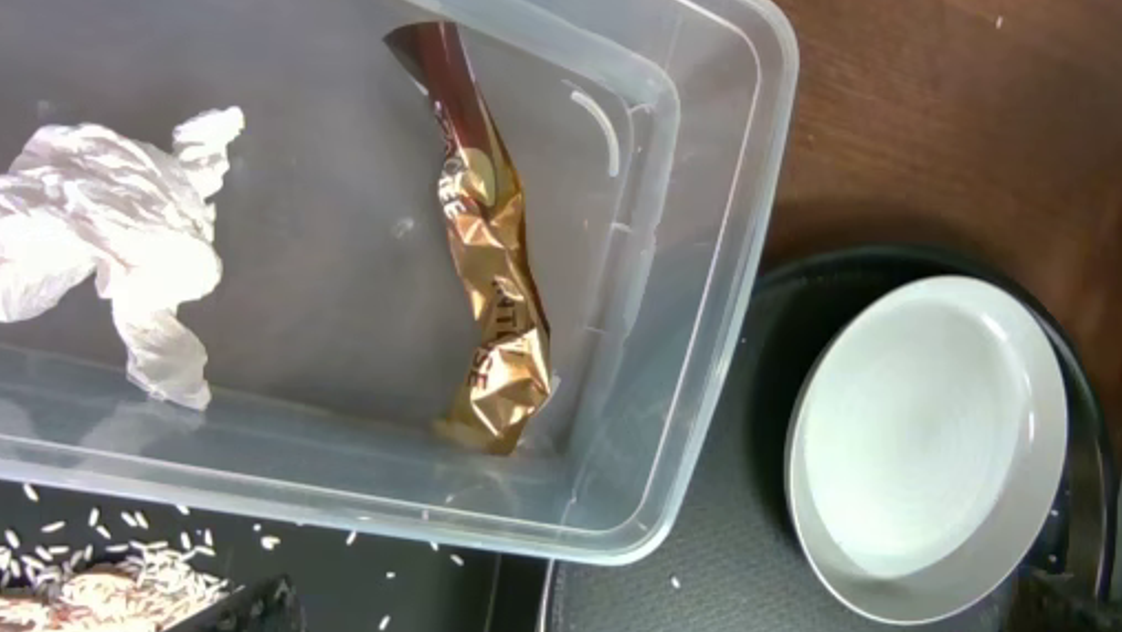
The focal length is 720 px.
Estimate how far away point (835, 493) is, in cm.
37.8
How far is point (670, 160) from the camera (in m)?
0.309
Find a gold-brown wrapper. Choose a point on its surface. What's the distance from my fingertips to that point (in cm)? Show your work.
Where the fingertips would meet: at (651, 611), depth ≈ 9.5 cm
Gold-brown wrapper: at (504, 392), depth ≈ 27.8 cm
Forward = object depth - fingertip depth = 27.8 - 9.5 = 18.3 cm
Right of the fingertips ≈ -5.9 cm
Down from the fingertips ≈ -2.0 cm
Straight-line distance = sqrt(forward^2 + right^2 + down^2) = sqrt(18.3^2 + (-5.9)^2 + (-2.0)^2) = 19.3 cm
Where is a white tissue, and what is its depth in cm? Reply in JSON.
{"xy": [96, 208], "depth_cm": 21.0}
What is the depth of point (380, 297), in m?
0.285
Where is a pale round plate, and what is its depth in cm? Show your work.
Position in the image: (926, 445)
Edges: (926, 279), (926, 622)
Size in pixels = 622 - 279 = 343 px
Actual size ≈ 18.8 cm
Depth = focal length * actual size / size in pixels = 720 * 18.8 / 343 = 39.5 cm
